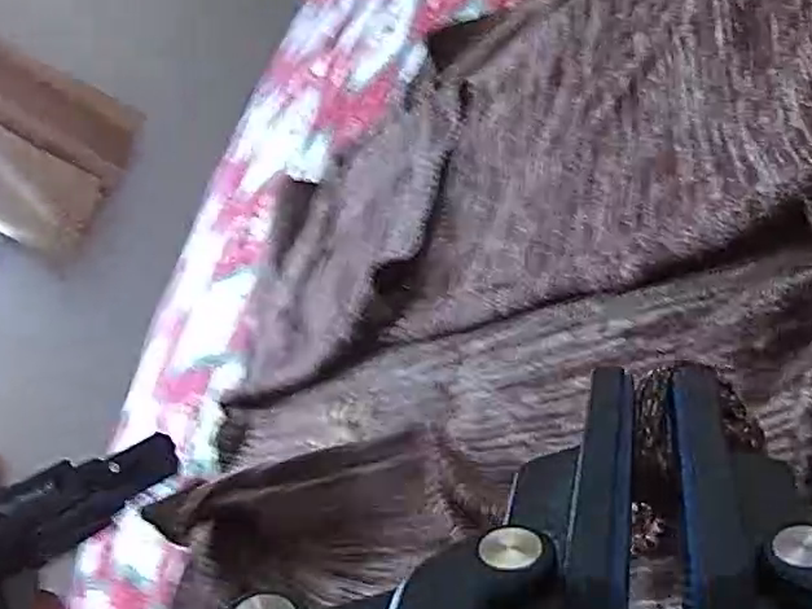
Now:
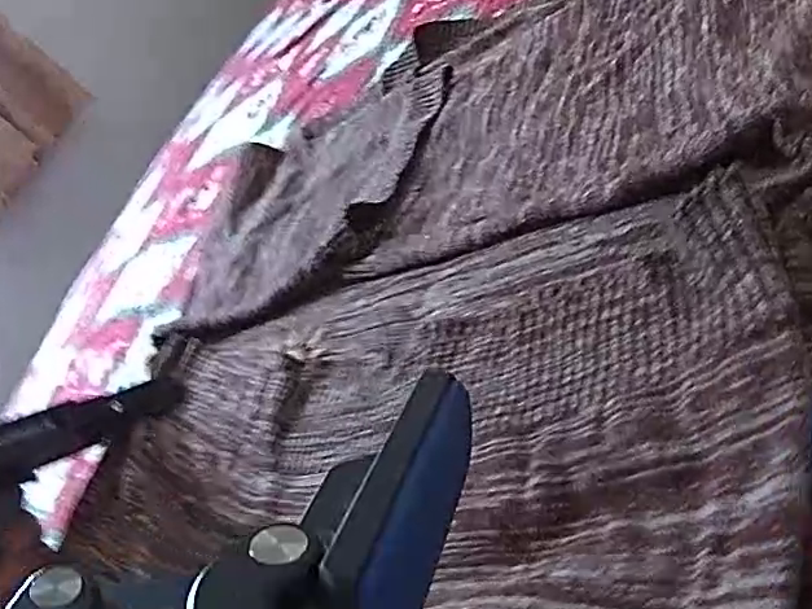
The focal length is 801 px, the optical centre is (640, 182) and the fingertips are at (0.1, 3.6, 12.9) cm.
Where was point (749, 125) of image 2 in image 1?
[776, 203]
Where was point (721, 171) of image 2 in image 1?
[750, 253]
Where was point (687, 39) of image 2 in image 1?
[701, 52]
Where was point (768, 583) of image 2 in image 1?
out of view
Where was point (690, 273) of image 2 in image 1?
[725, 387]
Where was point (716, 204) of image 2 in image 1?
[748, 302]
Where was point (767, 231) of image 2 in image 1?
[806, 345]
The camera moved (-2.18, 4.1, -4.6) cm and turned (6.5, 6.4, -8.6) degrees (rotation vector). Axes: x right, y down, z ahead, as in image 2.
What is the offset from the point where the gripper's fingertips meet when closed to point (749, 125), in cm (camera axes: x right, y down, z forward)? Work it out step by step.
Same point in image 1: (776, 203)
Lens distortion: small
With the camera's turn undone = (776, 203) rotated by (-6.5, -6.4, 8.6) degrees = (675, 307)
Parallax in y = 307 - 125 = 182 px
Pixels from centre = 307 - 182 = 125 px
Depth = (focal length * move down - pixels from centre * move ahead) / parallax = (801 * 4.1 - 125 * (-4.6)) / 182 = (3284.1 - (-575)) / 182 = 3859.1 / 182 = 21.2 cm
Right of the camera = (x - centre x) * depth / focal length = (749 - 640) * 21.2 / 801 = 2.9 cm
Down from the camera = (y - centre y) * depth / focal length = (125 - 182) * 21.2 / 801 = -1.5 cm
From the fingertips = (right, down, depth) - fingertips = (2.9, -1.5, 21.2) - (0.1, 3.6, 12.9) = (2.8, -5.1, 8.3) cm
If I closed now, would that point be between the fingertips? no
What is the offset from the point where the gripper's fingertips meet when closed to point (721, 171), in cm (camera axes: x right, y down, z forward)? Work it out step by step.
Same point in image 1: (750, 253)
Lens distortion: small
With the camera's turn undone = (750, 253) rotated by (-6.5, -6.4, 8.6) degrees = (642, 354)
Parallax in y = 354 - 171 = 183 px
Pixels from centre = 354 - 182 = 172 px
Depth = (focal length * move down - pixels from centre * move ahead) / parallax = (801 * 4.1 - 172 * (-4.6)) / 183 = (3284.1 - (-791.2)) / 183 = 4075.3 / 183 = 22.3 cm
Right of the camera = (x - centre x) * depth / focal length = (721 - 640) * 22.3 / 801 = 2.3 cm
Down from the camera = (y - centre y) * depth / focal length = (171 - 182) * 22.3 / 801 = -0.3 cm
From the fingertips = (right, down, depth) - fingertips = (2.3, -0.3, 22.3) - (0.1, 3.6, 12.9) = (2.2, -3.9, 9.4) cm
If I closed now, would that point be between the fingertips? no
